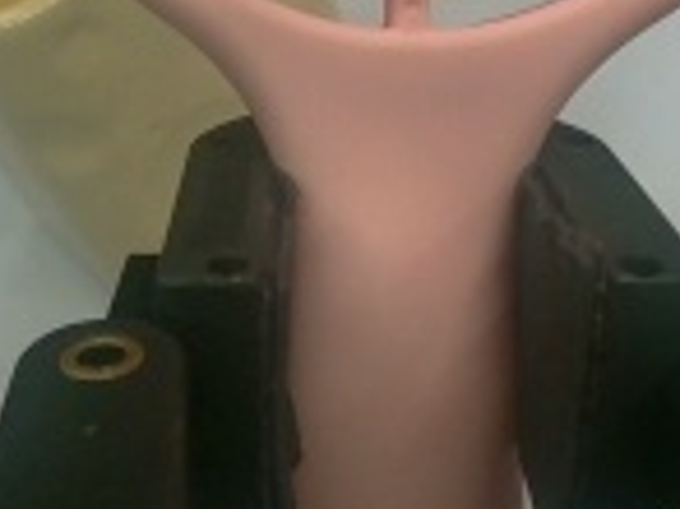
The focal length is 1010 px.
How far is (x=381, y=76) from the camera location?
7.5 centimetres

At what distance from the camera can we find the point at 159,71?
0.20 metres

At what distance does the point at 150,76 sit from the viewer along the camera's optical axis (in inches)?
7.79

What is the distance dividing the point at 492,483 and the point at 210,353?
29mm

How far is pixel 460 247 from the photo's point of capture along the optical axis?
80mm

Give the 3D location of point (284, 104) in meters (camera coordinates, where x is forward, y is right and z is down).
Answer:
(0.077, -0.004, -0.012)

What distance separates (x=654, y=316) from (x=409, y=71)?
0.97 inches

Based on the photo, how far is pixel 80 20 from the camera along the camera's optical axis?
0.18 metres

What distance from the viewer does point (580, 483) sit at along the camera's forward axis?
0.07 metres

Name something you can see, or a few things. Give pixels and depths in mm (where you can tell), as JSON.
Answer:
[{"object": "brush handle", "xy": [404, 284], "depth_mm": 80}, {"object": "cream square cup", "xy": [11, 6]}]

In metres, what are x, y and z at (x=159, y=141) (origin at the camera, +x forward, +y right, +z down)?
(0.210, -0.038, -0.024)

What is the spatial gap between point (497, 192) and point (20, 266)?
234mm

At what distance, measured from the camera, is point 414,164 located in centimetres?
7.7

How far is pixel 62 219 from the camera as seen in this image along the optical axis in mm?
236

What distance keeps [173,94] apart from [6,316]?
0.11m
